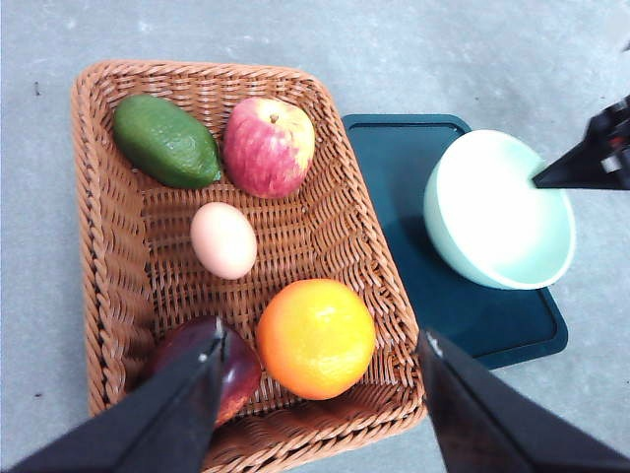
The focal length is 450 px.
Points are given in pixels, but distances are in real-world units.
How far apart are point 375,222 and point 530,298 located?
18.9 centimetres

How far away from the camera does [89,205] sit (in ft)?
0.916

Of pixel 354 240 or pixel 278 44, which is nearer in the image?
pixel 354 240

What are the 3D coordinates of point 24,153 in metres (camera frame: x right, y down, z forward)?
(-0.236, -0.064, 0.349)

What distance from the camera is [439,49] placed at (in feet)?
1.894

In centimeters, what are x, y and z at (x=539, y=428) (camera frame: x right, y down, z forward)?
(3.7, 3.4, 7.8)

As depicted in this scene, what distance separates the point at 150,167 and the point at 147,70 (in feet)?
0.246

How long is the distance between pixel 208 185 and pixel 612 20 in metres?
0.792

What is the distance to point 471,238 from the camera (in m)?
0.418

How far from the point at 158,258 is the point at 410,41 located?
0.423 metres

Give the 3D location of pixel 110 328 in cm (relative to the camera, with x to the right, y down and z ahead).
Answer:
(-11.9, 5.1, 24.7)

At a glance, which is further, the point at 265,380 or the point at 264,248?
the point at 264,248

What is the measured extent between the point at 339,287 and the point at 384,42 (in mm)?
376

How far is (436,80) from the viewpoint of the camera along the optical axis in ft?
1.787

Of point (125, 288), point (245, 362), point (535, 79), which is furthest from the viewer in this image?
point (535, 79)

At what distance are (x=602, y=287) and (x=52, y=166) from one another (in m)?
0.521

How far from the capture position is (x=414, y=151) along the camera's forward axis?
1.547 feet

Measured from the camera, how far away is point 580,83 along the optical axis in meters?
0.637

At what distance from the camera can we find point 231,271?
308 millimetres

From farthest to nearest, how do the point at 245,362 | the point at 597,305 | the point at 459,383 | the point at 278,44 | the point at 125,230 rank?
the point at 278,44
the point at 597,305
the point at 125,230
the point at 245,362
the point at 459,383

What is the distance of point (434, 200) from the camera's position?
362mm

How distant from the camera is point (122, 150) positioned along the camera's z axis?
0.333 meters

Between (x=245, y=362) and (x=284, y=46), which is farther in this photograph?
(x=284, y=46)
